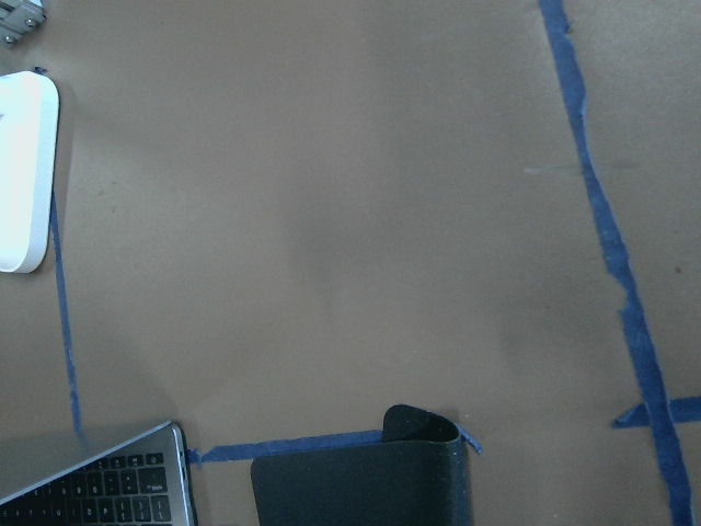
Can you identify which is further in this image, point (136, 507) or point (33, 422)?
point (33, 422)

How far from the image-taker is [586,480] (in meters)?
0.229

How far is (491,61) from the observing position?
258 millimetres

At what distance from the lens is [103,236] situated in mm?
393

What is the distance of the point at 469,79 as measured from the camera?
26.3 cm

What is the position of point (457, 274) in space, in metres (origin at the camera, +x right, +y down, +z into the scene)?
(0.054, 0.007, 0.261)

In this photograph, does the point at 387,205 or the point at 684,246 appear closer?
the point at 684,246

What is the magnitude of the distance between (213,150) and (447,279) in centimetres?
18.6

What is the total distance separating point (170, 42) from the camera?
0.368 m

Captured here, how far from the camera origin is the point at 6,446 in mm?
421

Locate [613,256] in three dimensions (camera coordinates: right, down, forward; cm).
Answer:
(11.8, -0.2, 22.8)

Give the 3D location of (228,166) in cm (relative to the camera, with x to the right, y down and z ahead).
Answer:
(-8.2, -6.4, 33.7)

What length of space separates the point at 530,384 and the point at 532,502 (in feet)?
0.182

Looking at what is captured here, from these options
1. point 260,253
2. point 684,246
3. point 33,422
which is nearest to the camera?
point 684,246

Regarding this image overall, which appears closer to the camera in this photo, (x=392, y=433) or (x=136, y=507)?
(x=392, y=433)

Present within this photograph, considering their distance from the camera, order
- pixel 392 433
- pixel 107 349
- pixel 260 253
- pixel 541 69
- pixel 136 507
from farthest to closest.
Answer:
pixel 107 349
pixel 136 507
pixel 260 253
pixel 392 433
pixel 541 69

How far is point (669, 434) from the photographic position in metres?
0.215

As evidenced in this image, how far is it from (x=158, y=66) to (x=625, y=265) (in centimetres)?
33.6

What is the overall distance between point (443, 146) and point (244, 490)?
241mm

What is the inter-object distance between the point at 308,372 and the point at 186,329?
0.102 meters

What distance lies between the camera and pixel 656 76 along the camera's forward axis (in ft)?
0.733

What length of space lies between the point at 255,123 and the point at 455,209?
147mm

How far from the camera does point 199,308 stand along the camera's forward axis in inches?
13.52
